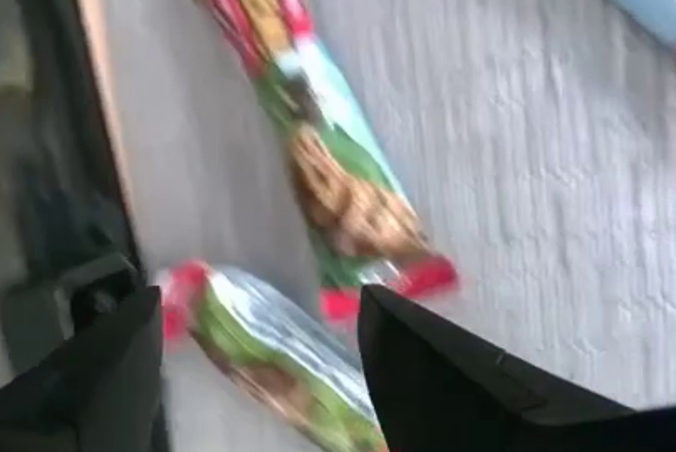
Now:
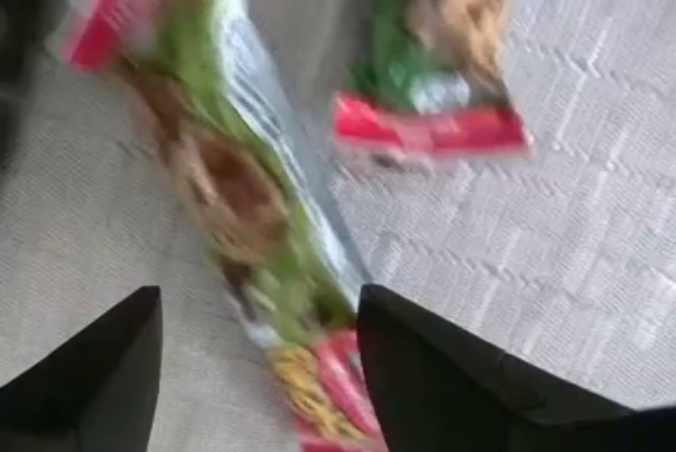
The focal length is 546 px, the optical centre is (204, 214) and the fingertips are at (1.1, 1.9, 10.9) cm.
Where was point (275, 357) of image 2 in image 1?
out of view
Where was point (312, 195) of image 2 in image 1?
[330, 366]
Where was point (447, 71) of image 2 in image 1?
[373, 260]
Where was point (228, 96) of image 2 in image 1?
[250, 331]
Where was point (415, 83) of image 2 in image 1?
[357, 273]
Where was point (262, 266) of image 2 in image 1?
[312, 424]
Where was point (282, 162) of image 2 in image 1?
[298, 363]
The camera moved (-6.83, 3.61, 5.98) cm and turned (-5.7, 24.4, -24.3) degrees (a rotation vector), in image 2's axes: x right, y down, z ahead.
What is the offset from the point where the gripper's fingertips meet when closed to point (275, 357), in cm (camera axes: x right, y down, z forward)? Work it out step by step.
Same point in image 1: out of view, so can't triangulate
Estimated depth ≈ 11.5 cm
Right of the camera = (x − centre x) × depth / focal length = (275 − 204) × 11.5 / 546 = 1.5 cm
Down from the camera = (y − centre y) × depth / focal length = (357 − 214) × 11.5 / 546 = 3.0 cm
Offset = (right, down, depth) − fingertips = (1.5, 3.0, 11.5) − (1.1, 1.9, 10.9) = (0.4, 1.1, 0.6) cm
Between the fingers? maybe
